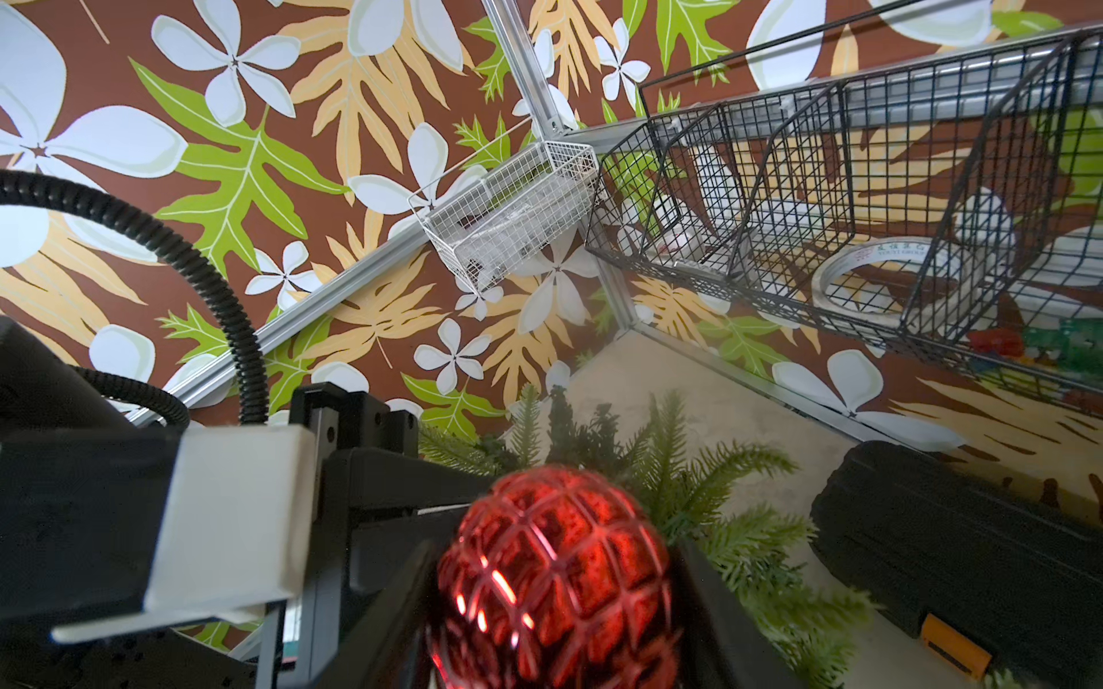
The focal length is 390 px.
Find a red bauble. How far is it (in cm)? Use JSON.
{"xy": [553, 582], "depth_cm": 6.7}
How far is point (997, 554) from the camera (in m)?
0.314
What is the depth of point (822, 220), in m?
0.396
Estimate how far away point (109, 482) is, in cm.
6.8
